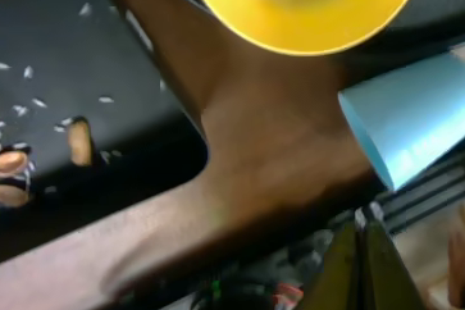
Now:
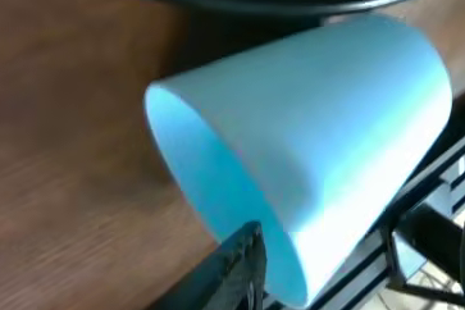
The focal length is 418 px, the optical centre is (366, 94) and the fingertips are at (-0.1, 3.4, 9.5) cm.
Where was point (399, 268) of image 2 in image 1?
out of view
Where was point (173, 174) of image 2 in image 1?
[349, 124]
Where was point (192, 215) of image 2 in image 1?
[357, 143]
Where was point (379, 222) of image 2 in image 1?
[459, 162]
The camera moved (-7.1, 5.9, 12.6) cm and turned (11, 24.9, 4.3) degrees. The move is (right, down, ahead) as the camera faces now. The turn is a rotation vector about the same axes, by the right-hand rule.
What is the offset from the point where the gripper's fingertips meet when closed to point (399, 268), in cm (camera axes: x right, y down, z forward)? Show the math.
Same point in image 1: out of view, so can't triangulate
Depth by eye ~ 22.7 cm
Right of the camera = (x - centre x) * depth / focal length = (399 - 366) * 22.7 / 418 = 1.8 cm
Down from the camera = (y - centre y) * depth / focal length = (268 - 94) * 22.7 / 418 = 9.4 cm
Offset = (right, down, depth) - fingertips = (1.8, 9.4, 22.7) - (-0.1, 3.4, 9.5) = (1.9, 6.0, 13.2) cm
Would closing now pinch that exact spot? no
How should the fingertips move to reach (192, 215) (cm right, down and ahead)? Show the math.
Same point in image 1: (357, 143)
Lens distortion: small
Without the rotation = (357, 143) rotated by (-11, -24.9, -4.3) degrees = (163, 248)
Parallax in y = 248 - 215 = 33 px
Pixels from centre = 248 - 94 = 154 px
Depth = (focal length * move down - pixels from centre * move ahead) / parallax = (418 * 5.9 - 154 * 12.6) / 33 = (2466.2 - 1940.4) / 33 = 525.8 / 33 = 15.9 cm
Right of the camera = (x - centre x) * depth / focal length = (192 - 366) * 15.9 / 418 = -6.6 cm
Down from the camera = (y - centre y) * depth / focal length = (215 - 94) * 15.9 / 418 = 4.6 cm
Offset = (right, down, depth) - fingertips = (-6.6, 4.6, 15.9) - (-0.1, 3.4, 9.5) = (-6.5, 1.2, 6.4) cm
Would closing now pinch that exact spot? no
